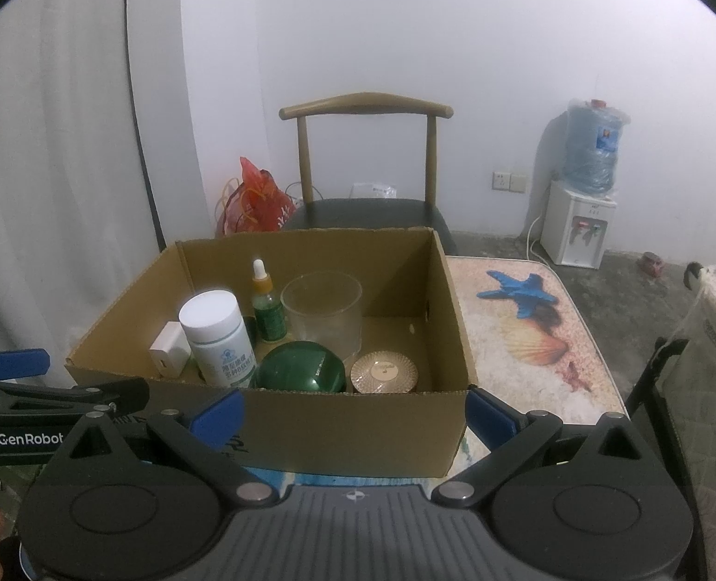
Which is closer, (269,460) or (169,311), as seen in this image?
(269,460)

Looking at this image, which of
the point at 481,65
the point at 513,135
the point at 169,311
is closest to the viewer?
the point at 169,311

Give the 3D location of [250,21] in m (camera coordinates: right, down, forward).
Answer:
(-0.492, -1.261, 1.191)

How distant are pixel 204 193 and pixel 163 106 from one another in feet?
1.29

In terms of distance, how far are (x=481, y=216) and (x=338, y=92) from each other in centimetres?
92.5

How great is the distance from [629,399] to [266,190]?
4.385 feet

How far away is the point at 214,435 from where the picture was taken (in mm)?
93

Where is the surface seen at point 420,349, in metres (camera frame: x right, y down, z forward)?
(0.071, 0.067, 0.384)

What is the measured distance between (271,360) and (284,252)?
133 millimetres

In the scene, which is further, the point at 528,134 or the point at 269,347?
the point at 528,134

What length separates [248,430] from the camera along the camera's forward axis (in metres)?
0.23

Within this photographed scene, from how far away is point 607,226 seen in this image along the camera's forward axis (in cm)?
127.4

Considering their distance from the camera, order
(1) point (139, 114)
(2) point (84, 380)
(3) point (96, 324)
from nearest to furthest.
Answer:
(2) point (84, 380)
(3) point (96, 324)
(1) point (139, 114)

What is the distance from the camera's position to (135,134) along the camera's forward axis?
1083 millimetres

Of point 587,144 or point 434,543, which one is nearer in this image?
point 434,543

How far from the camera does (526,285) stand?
1.585ft

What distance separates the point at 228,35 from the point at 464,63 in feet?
3.35

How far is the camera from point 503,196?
5.162ft

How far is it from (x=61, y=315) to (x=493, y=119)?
194.2 cm

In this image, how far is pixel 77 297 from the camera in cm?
96.5

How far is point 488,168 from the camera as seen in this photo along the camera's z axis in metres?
1.52

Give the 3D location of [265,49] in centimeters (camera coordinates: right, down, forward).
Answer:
(-43.8, -116.4, 133.1)

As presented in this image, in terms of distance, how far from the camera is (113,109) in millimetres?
945
